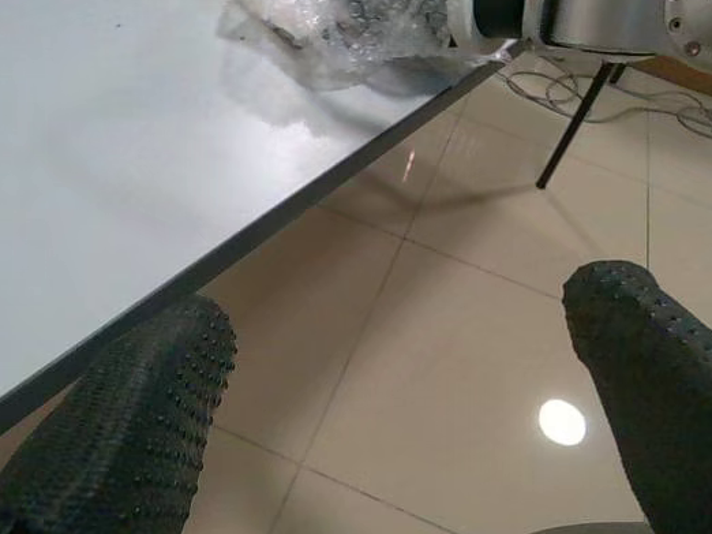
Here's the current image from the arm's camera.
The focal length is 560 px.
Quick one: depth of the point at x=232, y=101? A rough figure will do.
Estimated at 26 cm.
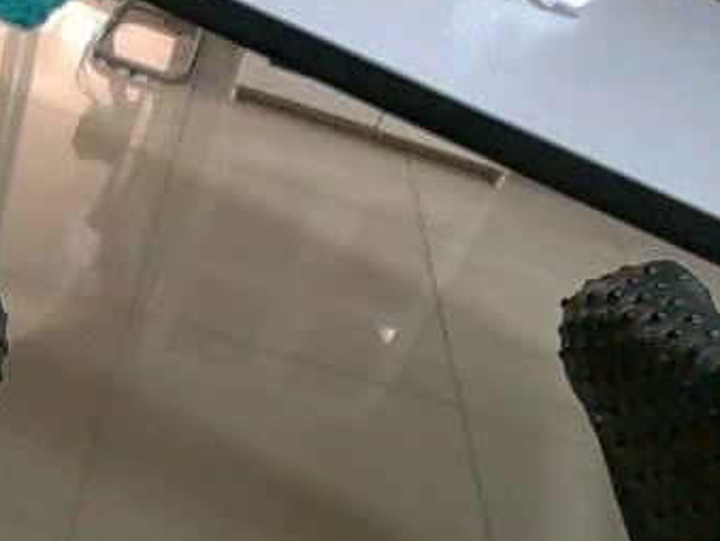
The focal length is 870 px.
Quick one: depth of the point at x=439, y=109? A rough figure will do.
Estimated at 41 cm.
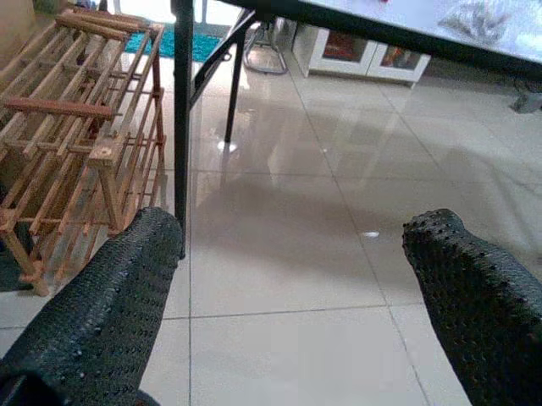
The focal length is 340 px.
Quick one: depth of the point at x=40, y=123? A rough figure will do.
Estimated at 55 cm.
